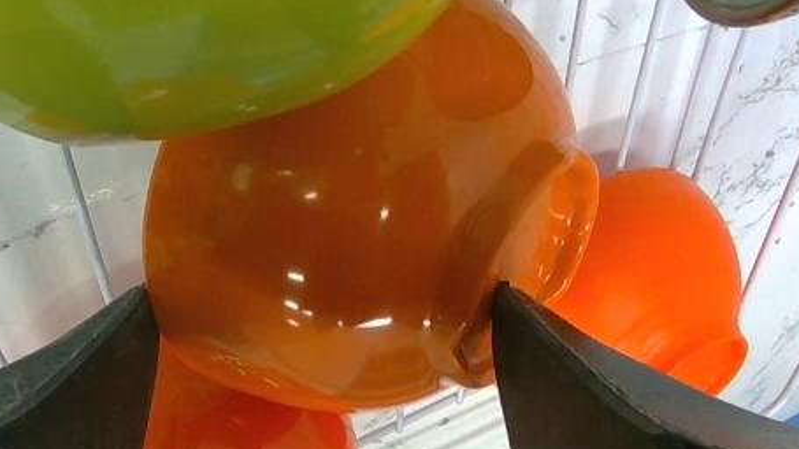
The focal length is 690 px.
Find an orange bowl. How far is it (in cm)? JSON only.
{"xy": [331, 241], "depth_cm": 12.6}
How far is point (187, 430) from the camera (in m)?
0.174
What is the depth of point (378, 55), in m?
0.081
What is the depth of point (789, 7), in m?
0.116
